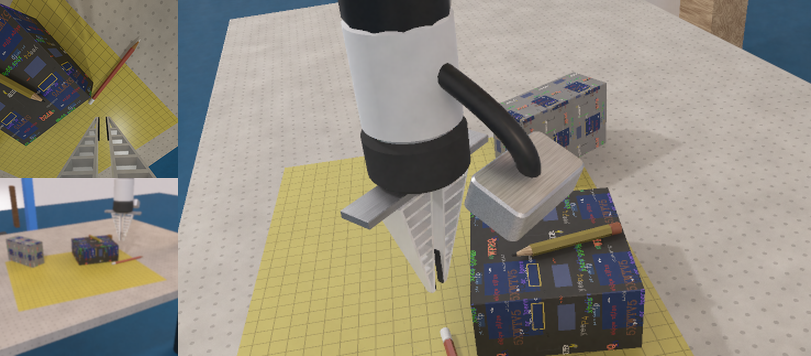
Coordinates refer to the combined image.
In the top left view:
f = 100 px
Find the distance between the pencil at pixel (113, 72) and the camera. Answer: I'd say 17.6 centimetres.
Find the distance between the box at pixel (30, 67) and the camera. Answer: I'd say 13.1 centimetres.
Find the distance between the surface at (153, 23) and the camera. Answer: I'd say 14.7 centimetres.
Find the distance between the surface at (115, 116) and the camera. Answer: I'd say 22.0 centimetres.
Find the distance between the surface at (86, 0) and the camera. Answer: I'd say 14.9 centimetres.
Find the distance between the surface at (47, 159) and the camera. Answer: I'd say 29.5 centimetres.
